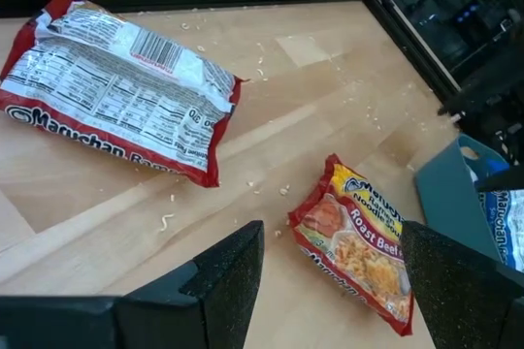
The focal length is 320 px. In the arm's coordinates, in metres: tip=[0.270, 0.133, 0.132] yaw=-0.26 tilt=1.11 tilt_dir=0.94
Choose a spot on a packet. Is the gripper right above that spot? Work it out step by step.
Packet: at (345, 222)
Where the gripper would land: (189, 313)
Error right in the picture ≈ 0.108 m
Error up in the picture ≈ 0.083 m
Picture right, in the arm's axes = (cos(yaw), sin(yaw)) = (cos(-0.26), sin(-0.26)) = (0.966, -0.257)
Picture up, in the arm's axes = (-sin(yaw), cos(yaw)) = (0.257, 0.966)
Move = error right × picture right + error up × picture up = 0.108 × (0.966, -0.257) + 0.083 × (0.257, 0.966) = (0.126, 0.052) m
Target = tip + move = (0.270, 0.133) + (0.126, 0.052) = (0.396, 0.185) m
Length of the move = √(0.126² + 0.052²) = 0.136 m
Lined up (within 0.02 m)? 0.136 ≥ 0.02, so no
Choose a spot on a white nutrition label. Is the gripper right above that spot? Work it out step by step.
White nutrition label: at (121, 101)
Where the gripper would land: (189, 313)
Error right in the picture ≈ -0.083 m
Error up in the picture ≈ 0.114 m
Picture right, in the arm's axes = (cos(yaw), sin(yaw)) = (cos(-0.26), sin(-0.26)) = (0.966, -0.257)
Picture up, in the arm's axes = (-sin(yaw), cos(yaw)) = (0.257, 0.966)
Move = error right × picture right + error up × picture up = -0.083 × (0.966, -0.257) + 0.114 × (0.257, 0.966) = (-0.051, 0.131) m
Target = tip + move = (0.270, 0.133) + (-0.051, 0.131) = (0.219, 0.264) m
Length of the move = √((-0.051)² + 0.131²) = 0.141 m
Lined up (within 0.02 m)? 0.141 ≥ 0.02, so no
